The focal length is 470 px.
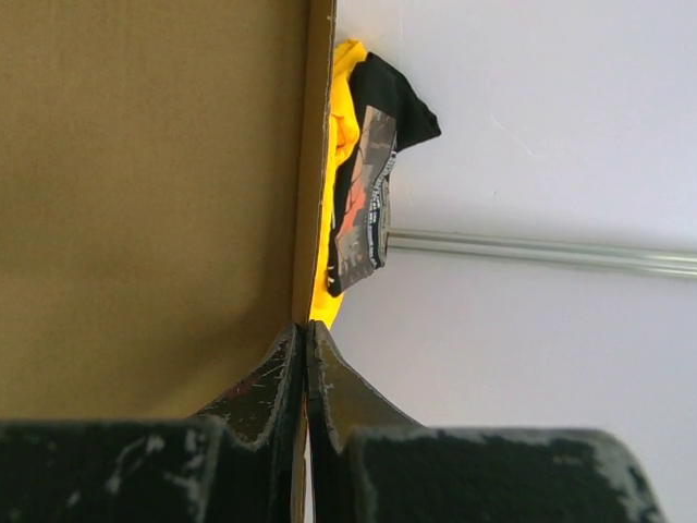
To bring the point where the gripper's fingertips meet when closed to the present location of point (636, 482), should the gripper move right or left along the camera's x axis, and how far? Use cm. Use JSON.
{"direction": "right", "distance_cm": 3.3}

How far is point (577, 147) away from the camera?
2.052ft

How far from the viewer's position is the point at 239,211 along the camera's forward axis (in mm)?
149

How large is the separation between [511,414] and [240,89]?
2.016 ft

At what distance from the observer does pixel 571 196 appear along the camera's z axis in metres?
0.692

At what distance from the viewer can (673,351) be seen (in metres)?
0.664

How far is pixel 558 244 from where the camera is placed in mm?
769

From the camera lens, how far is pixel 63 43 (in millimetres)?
127

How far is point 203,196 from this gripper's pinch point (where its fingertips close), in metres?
0.053

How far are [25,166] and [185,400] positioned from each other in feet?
0.292

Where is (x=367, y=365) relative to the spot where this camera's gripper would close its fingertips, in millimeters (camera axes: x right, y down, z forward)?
(41, 134, 560)

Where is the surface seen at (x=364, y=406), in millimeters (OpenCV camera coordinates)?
(3, 25, 82)

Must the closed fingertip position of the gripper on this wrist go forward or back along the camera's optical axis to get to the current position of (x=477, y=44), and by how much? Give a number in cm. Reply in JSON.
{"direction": "forward", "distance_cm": 39.0}

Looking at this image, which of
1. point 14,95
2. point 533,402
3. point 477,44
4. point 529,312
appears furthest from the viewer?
point 529,312

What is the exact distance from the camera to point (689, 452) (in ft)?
1.932

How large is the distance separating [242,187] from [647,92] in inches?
22.42

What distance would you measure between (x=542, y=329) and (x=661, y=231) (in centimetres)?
22.2

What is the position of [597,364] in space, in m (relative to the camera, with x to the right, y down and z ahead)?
(0.342, 0.142, 0.667)

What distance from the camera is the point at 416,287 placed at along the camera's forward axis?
0.780 metres

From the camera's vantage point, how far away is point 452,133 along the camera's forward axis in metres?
0.646

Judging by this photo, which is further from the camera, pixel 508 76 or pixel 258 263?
pixel 508 76

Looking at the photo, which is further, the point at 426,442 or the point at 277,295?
the point at 277,295

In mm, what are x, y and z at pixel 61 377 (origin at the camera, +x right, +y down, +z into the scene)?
(-93, 38, 146)

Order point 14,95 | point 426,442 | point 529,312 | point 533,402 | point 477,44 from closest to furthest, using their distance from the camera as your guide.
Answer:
point 426,442
point 14,95
point 477,44
point 533,402
point 529,312

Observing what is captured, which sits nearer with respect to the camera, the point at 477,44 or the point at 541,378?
the point at 477,44

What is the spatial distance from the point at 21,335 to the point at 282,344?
0.091 m

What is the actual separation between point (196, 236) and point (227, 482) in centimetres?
12.2
